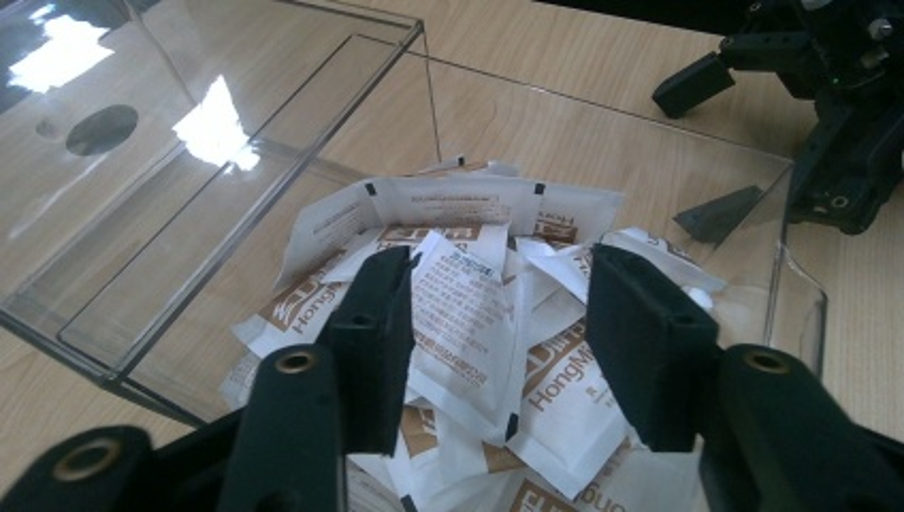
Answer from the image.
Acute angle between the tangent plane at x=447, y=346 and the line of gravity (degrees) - 70°
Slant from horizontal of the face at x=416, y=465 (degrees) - 29°
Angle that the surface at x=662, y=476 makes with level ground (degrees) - 9°
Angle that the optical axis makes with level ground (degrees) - 57°
